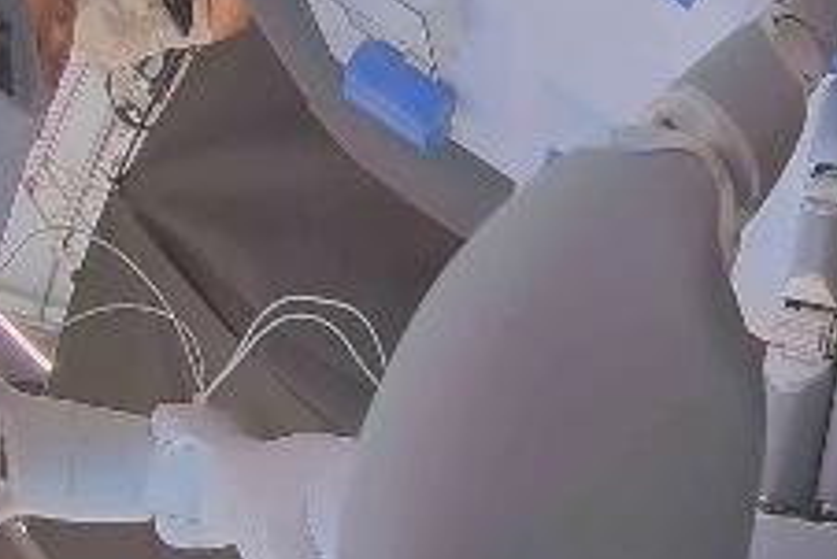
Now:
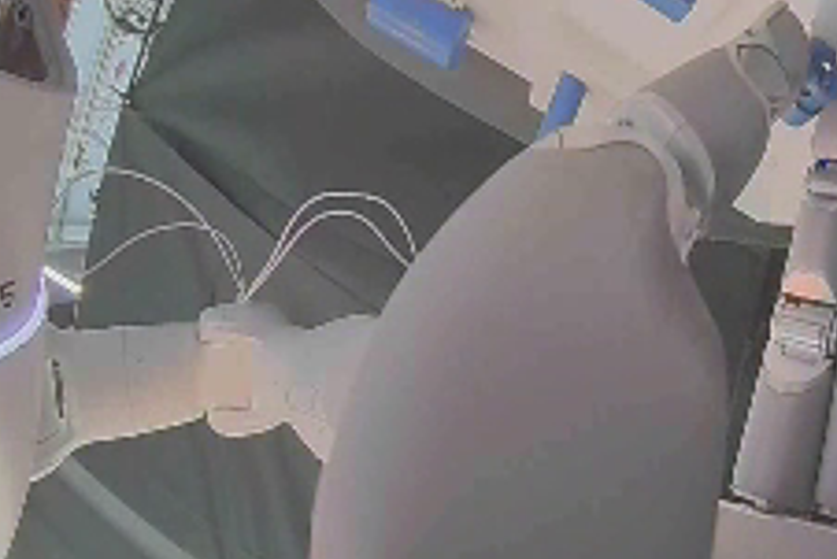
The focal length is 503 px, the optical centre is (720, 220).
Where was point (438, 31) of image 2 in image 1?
[416, 108]
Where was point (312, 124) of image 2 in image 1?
[295, 238]
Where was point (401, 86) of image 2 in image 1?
[388, 211]
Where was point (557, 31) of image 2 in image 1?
[542, 100]
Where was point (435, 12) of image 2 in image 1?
[414, 85]
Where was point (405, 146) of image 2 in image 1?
[388, 272]
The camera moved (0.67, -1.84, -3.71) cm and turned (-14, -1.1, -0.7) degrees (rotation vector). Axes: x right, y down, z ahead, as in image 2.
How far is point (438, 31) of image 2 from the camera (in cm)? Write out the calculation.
Match in image 1: (416, 108)
Lens distortion: too large to triangulate
Depth ≈ 25.7 cm
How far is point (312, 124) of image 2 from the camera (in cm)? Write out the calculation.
Match in image 1: (295, 238)
Lens distortion: too large to triangulate
Depth ≈ 89.1 cm
